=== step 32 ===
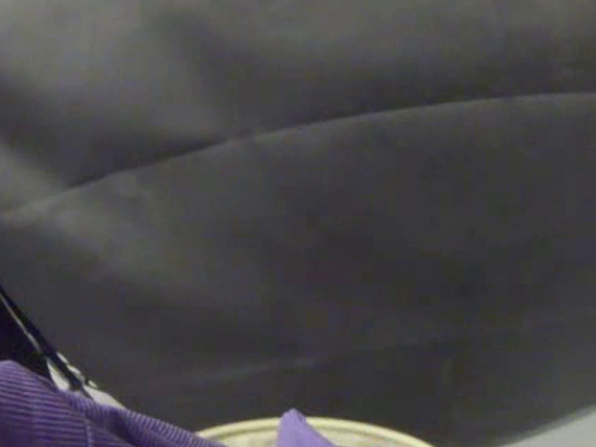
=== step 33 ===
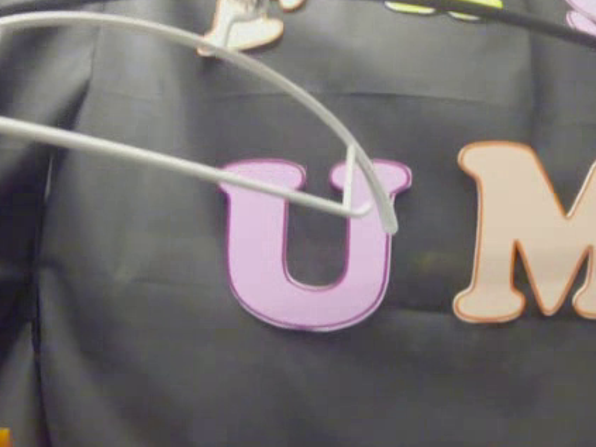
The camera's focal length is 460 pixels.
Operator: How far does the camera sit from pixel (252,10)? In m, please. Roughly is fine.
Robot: 0.30
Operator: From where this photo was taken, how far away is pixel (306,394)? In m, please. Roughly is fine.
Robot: 0.64
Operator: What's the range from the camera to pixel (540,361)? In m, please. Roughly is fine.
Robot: 0.59
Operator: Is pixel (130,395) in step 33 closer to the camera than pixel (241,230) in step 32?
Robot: nope
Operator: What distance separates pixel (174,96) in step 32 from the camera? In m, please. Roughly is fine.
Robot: 0.49
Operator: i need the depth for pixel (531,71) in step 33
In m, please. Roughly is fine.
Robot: 0.67
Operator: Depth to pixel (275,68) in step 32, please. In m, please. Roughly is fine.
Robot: 0.47
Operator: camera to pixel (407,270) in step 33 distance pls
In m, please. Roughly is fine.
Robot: 0.65
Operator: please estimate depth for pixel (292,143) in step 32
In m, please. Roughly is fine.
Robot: 0.49
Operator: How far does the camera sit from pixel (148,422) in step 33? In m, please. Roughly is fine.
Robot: 0.63
